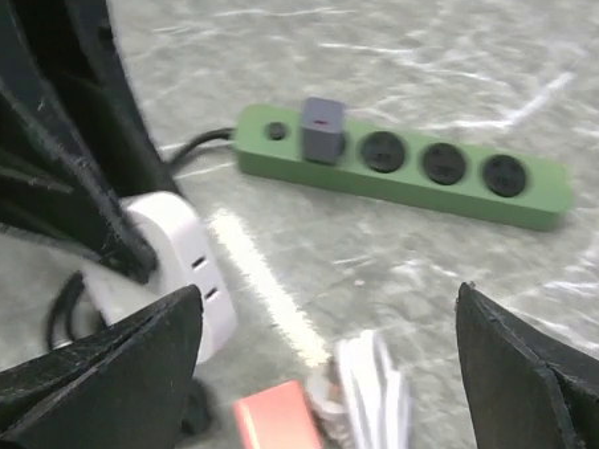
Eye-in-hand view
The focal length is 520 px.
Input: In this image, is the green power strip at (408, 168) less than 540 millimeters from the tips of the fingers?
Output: Yes.
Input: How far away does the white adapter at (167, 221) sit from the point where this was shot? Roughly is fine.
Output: 176 millimeters.
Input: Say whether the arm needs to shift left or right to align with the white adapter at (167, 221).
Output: Left.
